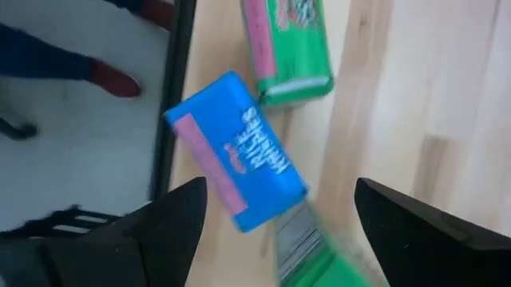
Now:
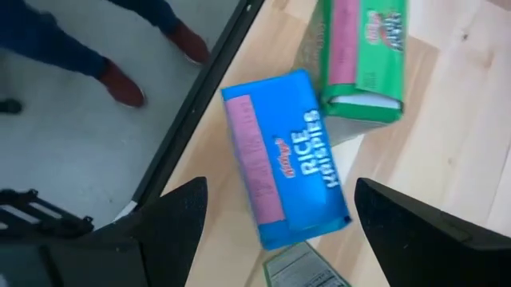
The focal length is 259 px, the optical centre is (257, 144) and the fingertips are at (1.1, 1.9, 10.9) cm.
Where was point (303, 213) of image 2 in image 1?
[262, 199]
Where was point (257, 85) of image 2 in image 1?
[195, 101]
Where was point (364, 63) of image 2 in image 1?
[280, 53]
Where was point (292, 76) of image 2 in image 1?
[223, 82]
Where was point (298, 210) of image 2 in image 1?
[258, 199]
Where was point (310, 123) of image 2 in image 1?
[248, 122]
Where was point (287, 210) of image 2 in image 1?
[248, 200]
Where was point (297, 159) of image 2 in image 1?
[245, 157]
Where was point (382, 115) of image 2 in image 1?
[315, 92]
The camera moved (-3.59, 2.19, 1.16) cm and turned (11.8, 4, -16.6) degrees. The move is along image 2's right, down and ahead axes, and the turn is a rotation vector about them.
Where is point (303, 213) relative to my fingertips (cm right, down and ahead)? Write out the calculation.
Same point in image 1: (262, 199)
Lens distortion: small
Without the rotation = (262, 199) rotated by (-11.8, -4, 16.6) degrees = (219, 254)
Shift in x = 219 − 303 = -84 px
Pixels from centre = 219 − 257 = -38 px
Depth = (focal length × move right − pixels from centre × move ahead) ÷ shift = (259 × (-3.59) − (-38) × 1.16) ÷ (-84) = (-929.81 − (-44.08)) ÷ (-84) = -885.73 ÷ (-84) = 10.5 cm
Right of the camera = (x − centre x) × depth ÷ focal length = (303 − 257) × 10.5 ÷ 259 = 1.9 cm
Down from the camera = (y − centre y) × depth ÷ focal length = (213 − 144) × 10.5 ÷ 259 = 2.8 cm
Offset = (right, down, depth) − fingertips = (1.9, 2.8, 10.5) − (1.1, 1.9, 10.9) = (0.8, 0.9, -0.4) cm
Between the fingers? yes
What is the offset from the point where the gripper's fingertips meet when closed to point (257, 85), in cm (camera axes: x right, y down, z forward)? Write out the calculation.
Same point in image 1: (195, 101)
Lens distortion: small
Without the rotation = (195, 101) rotated by (-11.8, -4, 16.6) degrees = (184, 135)
Shift in x = 184 − 257 = -73 px
Pixels from centre = 184 − 257 = -73 px
Depth = (focal length × move right − pixels from centre × move ahead) ÷ shift = (259 × (-3.59) − (-73) × 1.16) ÷ (-73) = (-929.81 − (-84.68)) ÷ (-73) = -845.13 ÷ (-73) = 11.6 cm
Right of the camera = (x − centre x) × depth ÷ focal length = (257 − 257) × 11.6 ÷ 259 = 0.0 cm
Down from the camera = (y − centre y) × depth ÷ focal length = (85 − 144) × 11.6 ÷ 259 = -2.6 cm
Offset = (right, down, depth) − fingertips = (0.0, -2.6, 11.6) − (1.1, 1.9, 10.9) = (-1.1, -4.5, 0.7) cm
Between the fingers? no
